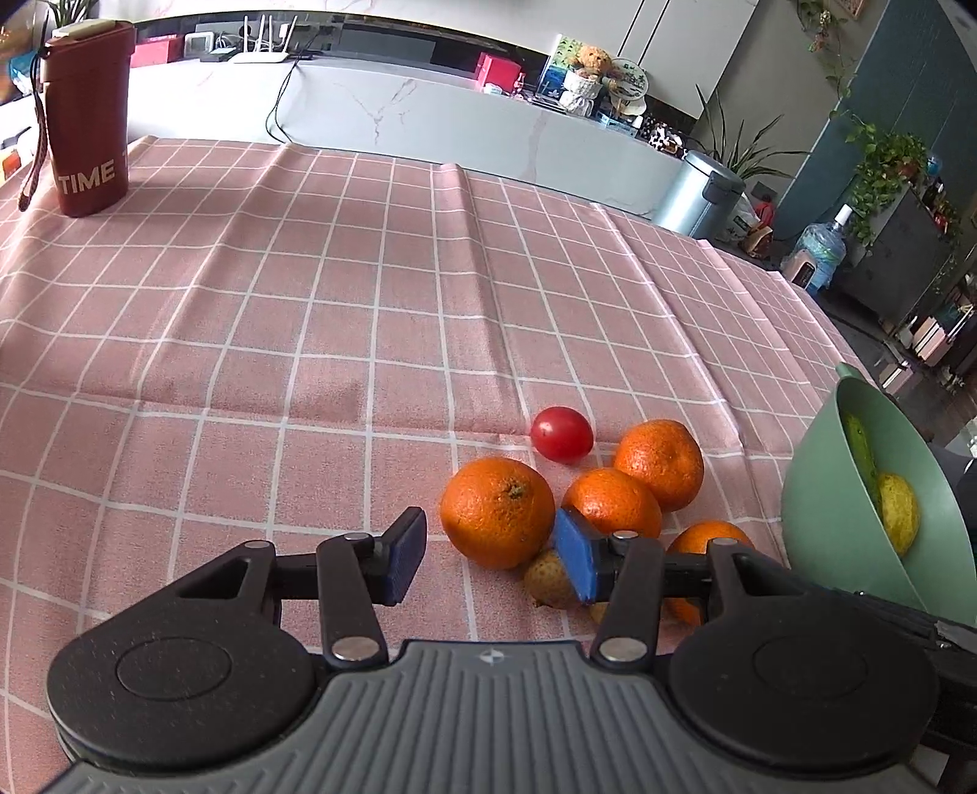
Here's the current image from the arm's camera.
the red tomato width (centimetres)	2.9
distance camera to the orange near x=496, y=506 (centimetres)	15.6
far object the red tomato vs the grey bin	grey bin
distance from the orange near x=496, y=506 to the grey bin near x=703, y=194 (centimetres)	155.7
